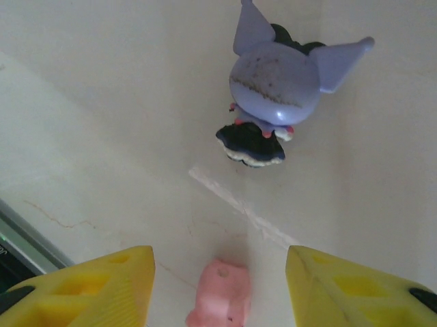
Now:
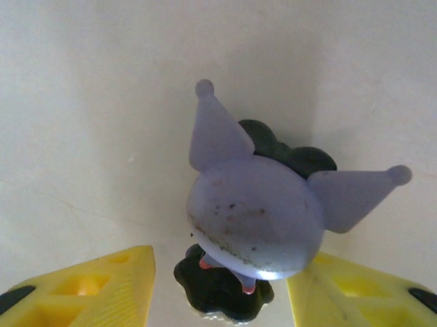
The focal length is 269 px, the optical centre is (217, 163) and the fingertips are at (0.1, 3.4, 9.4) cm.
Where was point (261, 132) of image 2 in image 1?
[281, 32]
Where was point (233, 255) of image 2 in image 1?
[257, 92]
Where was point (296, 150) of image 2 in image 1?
[304, 45]
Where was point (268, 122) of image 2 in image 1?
[287, 31]
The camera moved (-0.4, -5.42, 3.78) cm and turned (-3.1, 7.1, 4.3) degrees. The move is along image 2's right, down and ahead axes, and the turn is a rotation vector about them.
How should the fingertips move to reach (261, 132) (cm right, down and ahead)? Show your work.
Same point in image 1: (281, 32)
Lens distortion: small
Corrected for the turn = (281, 32) rotated by (3.1, -7.1, -4.3) degrees = (237, 13)
Disparity in y = 13 - 132 = -119 px
Pixels from centre = 13 - 163 = -150 px
Depth = (focal length * move down - pixels from centre * move ahead) / disparity = (269 * (-5.42) - (-150) * 3.78) / (-119) = (-1457.98 - (-567)) / (-119) = -890.98 / (-119) = 7.5 cm
Right of the camera = (x - centre x) * depth / focal length = (261 - 217) * 7.5 / 269 = 1.2 cm
Down from the camera = (y - centre y) * depth / focal length = (132 - 163) * 7.5 / 269 = -0.9 cm
Offset = (right, down, depth) - fingertips = (1.2, -0.9, 7.5) - (0.1, 3.4, 9.4) = (1.1, -4.3, -1.9) cm
Between the fingers? no
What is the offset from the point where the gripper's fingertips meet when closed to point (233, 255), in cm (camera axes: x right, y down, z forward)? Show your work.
Same point in image 1: (257, 92)
Lens distortion: small
Corrected for the turn = (257, 92) rotated by (3.1, -7.1, -4.3) degrees = (218, 75)
Disparity in y = 75 - 255 = -180 px
Pixels from centre = 75 - 163 = -88 px
Depth = (focal length * move down - pixels from centre * move ahead) / disparity = (269 * (-5.42) - (-88) * 3.78) / (-180) = (-1457.98 - (-332.64)) / (-180) = -1125.34 / (-180) = 6.3 cm
Right of the camera = (x - centre x) * depth / focal length = (233 - 217) * 6.3 / 269 = 0.4 cm
Down from the camera = (y - centre y) * depth / focal length = (255 - 163) * 6.3 / 269 = 2.2 cm
Offset = (right, down, depth) - fingertips = (0.4, 2.2, 6.3) - (0.1, 3.4, 9.4) = (0.3, -1.2, -3.1) cm
Between the fingers? no
